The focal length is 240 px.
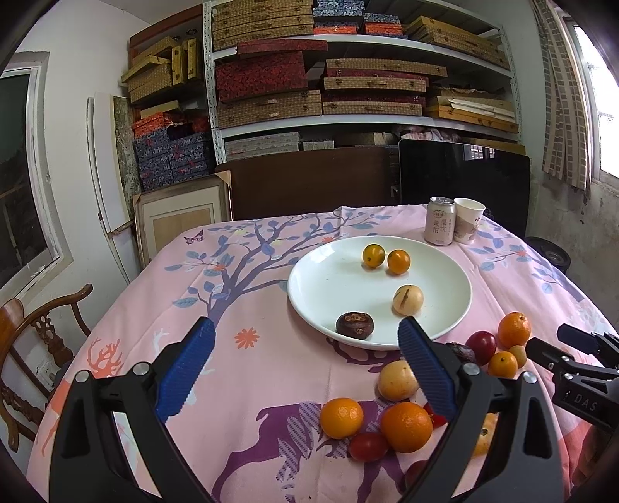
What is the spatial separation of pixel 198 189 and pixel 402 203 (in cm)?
105.5

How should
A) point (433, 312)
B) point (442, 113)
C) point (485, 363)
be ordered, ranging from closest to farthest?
point (485, 363) < point (433, 312) < point (442, 113)

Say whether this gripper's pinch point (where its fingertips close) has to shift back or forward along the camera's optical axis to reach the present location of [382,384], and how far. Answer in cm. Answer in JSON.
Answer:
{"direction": "forward", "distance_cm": 5.2}

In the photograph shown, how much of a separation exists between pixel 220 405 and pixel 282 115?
3.863 ft

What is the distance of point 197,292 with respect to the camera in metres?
0.371

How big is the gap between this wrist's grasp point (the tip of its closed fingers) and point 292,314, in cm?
18.4

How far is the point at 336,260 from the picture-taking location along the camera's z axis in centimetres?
39.9

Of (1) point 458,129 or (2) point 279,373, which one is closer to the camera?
(2) point 279,373

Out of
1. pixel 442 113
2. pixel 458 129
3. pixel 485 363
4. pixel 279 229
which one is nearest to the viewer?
pixel 485 363

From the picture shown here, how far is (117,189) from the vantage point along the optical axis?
3.414 ft

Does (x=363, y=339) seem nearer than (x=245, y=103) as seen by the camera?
Yes

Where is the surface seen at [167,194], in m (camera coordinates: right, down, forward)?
(-0.772, -0.339, 1.141)

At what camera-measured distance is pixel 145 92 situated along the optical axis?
36.84 inches

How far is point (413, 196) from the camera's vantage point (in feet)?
3.558

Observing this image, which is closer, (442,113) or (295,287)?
(295,287)

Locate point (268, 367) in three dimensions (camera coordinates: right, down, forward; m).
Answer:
(-0.040, 0.122, 0.237)

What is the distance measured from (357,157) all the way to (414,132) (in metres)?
0.400

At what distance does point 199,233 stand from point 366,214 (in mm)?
452

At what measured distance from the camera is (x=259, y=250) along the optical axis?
480mm

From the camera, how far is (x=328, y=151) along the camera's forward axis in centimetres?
110.4

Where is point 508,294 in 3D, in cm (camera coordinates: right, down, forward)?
(31.8, 6.1, 26.7)

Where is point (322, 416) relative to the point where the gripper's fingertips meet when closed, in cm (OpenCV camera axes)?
(1.4, 9.6, 2.9)

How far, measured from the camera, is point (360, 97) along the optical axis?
101.2 cm

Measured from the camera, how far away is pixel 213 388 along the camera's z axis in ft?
0.697

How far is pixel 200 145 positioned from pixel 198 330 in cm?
136.4

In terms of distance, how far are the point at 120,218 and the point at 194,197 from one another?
0.523 metres

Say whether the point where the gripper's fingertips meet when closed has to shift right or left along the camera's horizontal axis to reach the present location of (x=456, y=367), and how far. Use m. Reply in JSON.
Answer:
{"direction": "right", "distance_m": 0.053}
